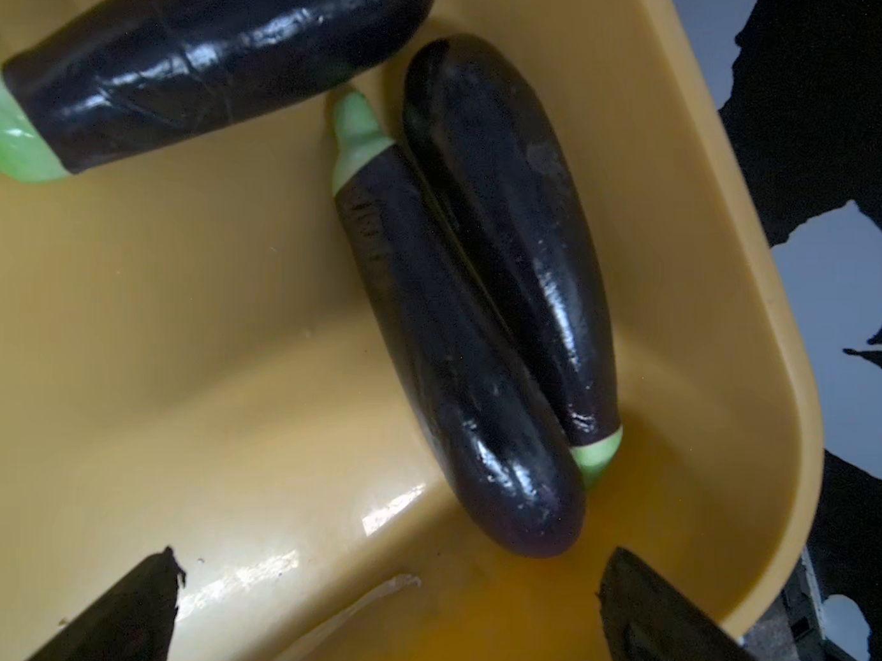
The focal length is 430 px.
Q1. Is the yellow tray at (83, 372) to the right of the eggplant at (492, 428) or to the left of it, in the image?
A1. left

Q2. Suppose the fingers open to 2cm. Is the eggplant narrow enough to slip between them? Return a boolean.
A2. false

